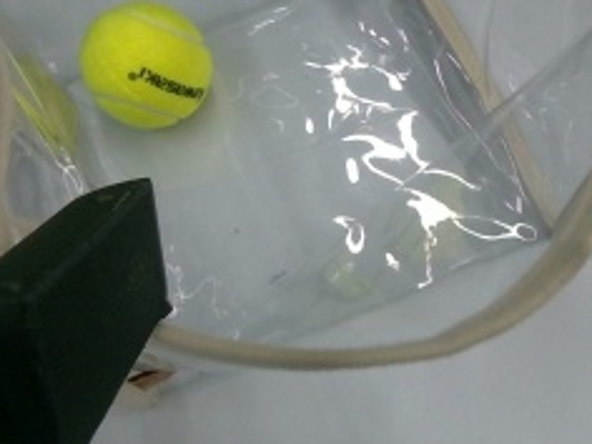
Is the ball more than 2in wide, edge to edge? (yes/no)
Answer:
Yes
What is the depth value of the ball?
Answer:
11.1in
